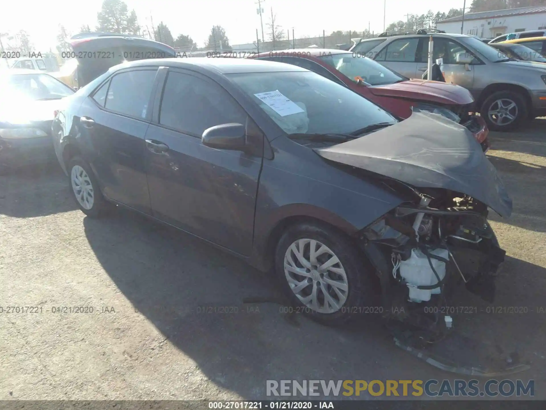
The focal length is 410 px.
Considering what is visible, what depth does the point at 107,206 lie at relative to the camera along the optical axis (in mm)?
4488

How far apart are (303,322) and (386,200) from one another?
1.08 m

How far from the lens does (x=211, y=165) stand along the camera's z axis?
3.03 m

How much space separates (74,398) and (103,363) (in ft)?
0.89

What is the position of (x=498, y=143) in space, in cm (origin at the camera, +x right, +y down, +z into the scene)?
(406, -111, 729)

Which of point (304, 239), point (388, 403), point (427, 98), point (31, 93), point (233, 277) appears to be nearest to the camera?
point (388, 403)

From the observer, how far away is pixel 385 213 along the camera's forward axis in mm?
2341

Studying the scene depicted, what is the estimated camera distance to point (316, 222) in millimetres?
2595

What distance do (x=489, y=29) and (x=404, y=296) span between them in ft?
179

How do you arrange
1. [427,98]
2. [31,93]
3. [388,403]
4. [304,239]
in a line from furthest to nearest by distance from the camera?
[31,93]
[427,98]
[304,239]
[388,403]

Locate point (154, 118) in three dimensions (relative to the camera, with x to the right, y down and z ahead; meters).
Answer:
(-1.03, -0.75, 3.52)

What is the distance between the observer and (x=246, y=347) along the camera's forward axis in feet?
8.71

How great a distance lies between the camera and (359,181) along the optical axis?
2474 mm

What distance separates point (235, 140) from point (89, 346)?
66.9 inches

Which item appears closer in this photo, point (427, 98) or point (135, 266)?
point (135, 266)

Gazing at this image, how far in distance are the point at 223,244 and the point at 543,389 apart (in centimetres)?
223

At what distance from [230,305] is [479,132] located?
3968 millimetres

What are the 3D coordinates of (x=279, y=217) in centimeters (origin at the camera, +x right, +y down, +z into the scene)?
(4, 8, 272)

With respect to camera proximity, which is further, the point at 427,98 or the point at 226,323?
the point at 427,98

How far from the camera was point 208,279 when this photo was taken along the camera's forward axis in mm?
3426

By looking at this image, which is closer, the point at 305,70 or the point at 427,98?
the point at 305,70

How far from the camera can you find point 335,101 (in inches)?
136

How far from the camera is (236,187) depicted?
291 centimetres
